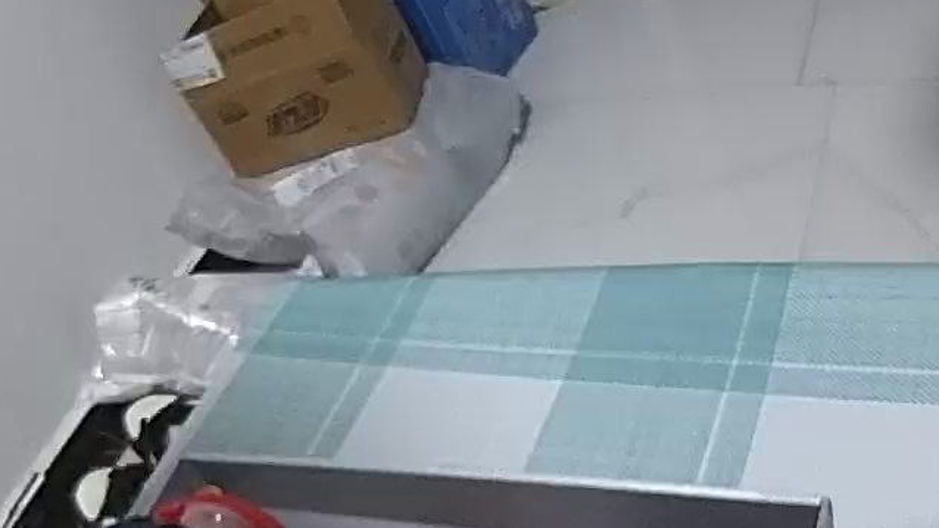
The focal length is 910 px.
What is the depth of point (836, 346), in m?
0.256
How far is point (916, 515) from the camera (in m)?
0.208
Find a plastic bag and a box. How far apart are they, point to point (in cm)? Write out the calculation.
Plastic bag: at (380, 205), depth ≈ 104.2 cm
Box: at (298, 59), depth ≈ 103.7 cm
Difference in the image plane ≈ 20.7 cm
Depth difference = 104.2 - 103.7 = 0.5 cm
Distance = sqrt(difference in the image plane^2 + depth difference^2) = sqrt(20.7^2 + 0.5^2) = 20.7 cm
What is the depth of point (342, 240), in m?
1.032
